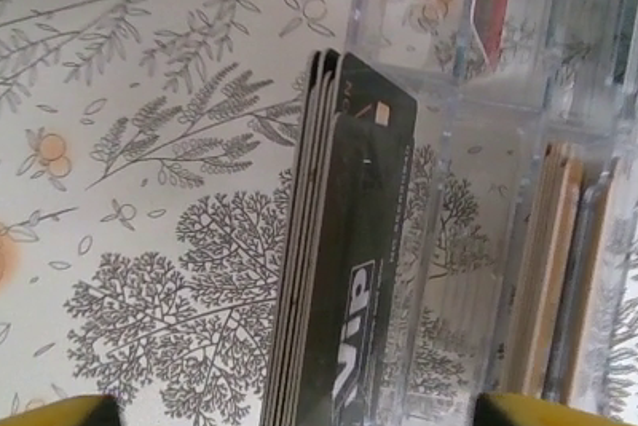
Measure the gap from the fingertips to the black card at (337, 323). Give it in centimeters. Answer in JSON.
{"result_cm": 2.4}
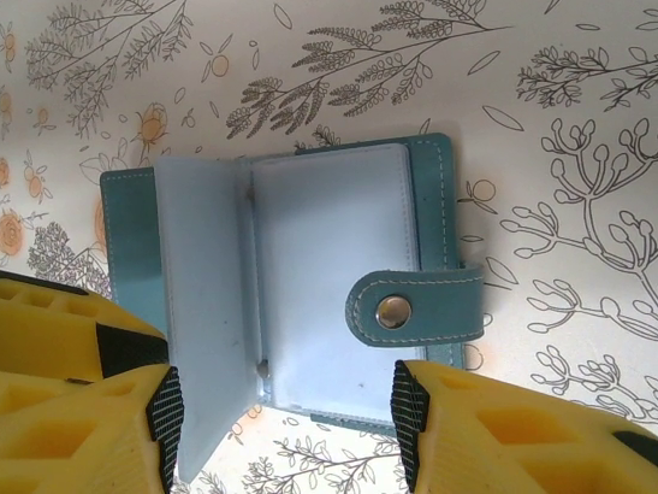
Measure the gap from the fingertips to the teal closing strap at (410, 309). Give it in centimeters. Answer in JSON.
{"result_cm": 4.9}
